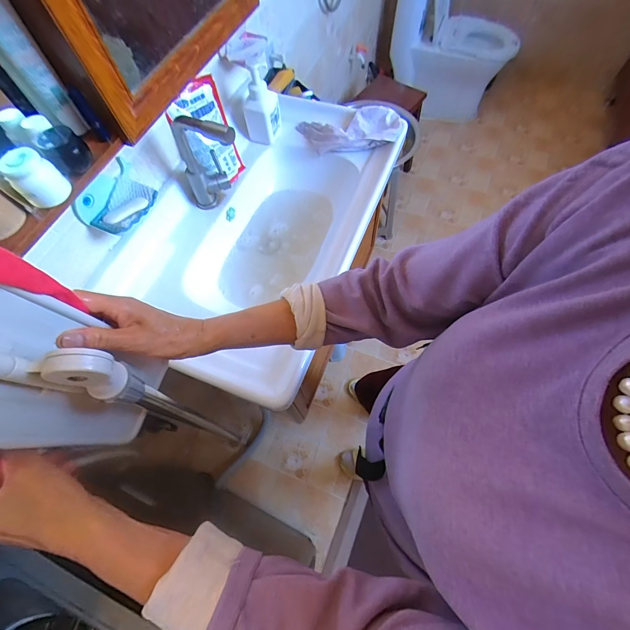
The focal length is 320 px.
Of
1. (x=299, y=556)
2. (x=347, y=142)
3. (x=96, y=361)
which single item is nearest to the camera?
(x=96, y=361)

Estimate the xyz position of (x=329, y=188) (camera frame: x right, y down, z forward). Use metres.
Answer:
(0.041, -0.355, 0.902)

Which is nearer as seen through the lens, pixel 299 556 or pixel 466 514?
pixel 466 514

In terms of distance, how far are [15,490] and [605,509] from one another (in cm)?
40.9

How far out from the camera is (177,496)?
42.85 inches

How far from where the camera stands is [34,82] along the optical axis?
17.80 inches

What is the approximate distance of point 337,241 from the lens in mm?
844

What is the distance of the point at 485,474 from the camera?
0.22 meters

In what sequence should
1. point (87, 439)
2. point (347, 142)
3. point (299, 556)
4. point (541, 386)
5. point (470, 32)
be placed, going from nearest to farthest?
point (541, 386), point (87, 439), point (347, 142), point (299, 556), point (470, 32)

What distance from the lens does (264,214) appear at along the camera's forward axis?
890 mm

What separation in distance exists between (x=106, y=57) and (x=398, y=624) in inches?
27.97

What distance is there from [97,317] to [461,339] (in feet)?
1.09

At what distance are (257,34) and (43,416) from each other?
104.4cm

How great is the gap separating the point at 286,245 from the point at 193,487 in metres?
0.92

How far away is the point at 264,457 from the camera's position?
4.252 ft

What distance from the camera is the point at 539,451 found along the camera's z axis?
203 millimetres

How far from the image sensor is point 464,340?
0.26 metres

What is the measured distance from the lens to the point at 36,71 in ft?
1.45

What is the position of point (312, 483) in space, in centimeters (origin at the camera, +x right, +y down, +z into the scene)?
(-0.9, 65.8, 125.6)

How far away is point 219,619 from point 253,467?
1093 millimetres

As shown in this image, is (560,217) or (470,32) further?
(470,32)

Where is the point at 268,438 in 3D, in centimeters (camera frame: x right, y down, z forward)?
(-19.2, 50.6, 132.4)

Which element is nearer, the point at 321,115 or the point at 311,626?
the point at 311,626
